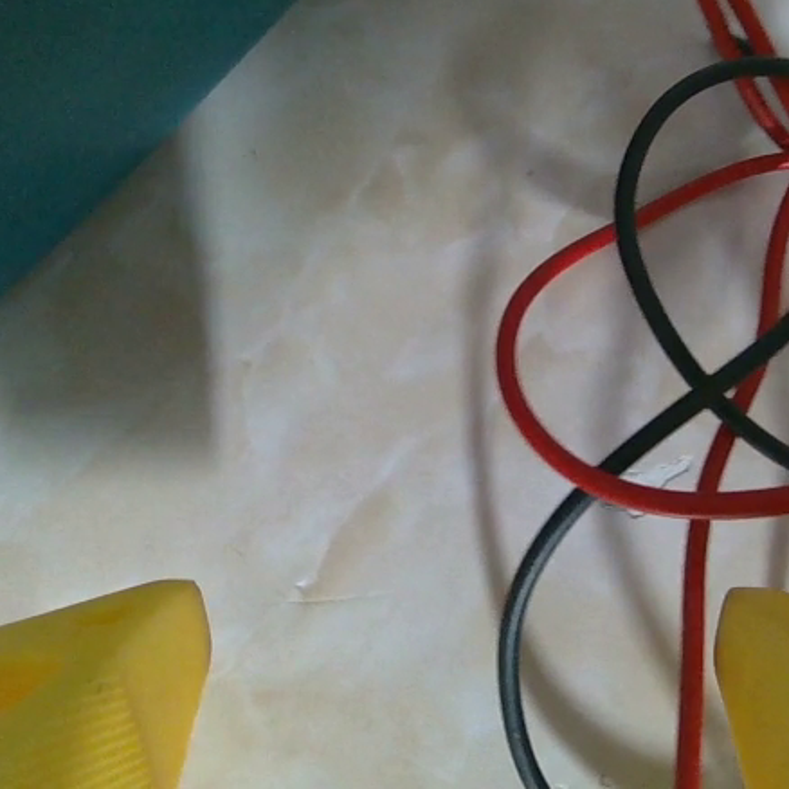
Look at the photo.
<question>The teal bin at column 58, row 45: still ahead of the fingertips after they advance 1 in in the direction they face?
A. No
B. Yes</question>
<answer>A. No</answer>
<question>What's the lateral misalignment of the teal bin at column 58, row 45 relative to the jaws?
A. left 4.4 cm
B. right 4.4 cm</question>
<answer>A. left 4.4 cm</answer>
